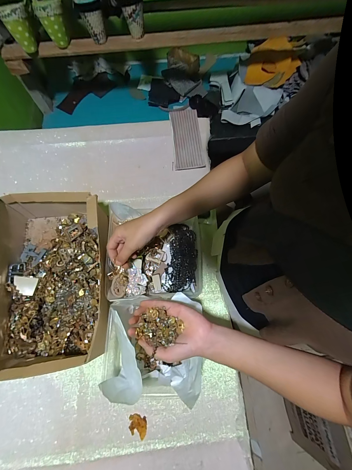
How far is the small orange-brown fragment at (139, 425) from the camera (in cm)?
42.3
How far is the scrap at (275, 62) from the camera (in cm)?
75.3
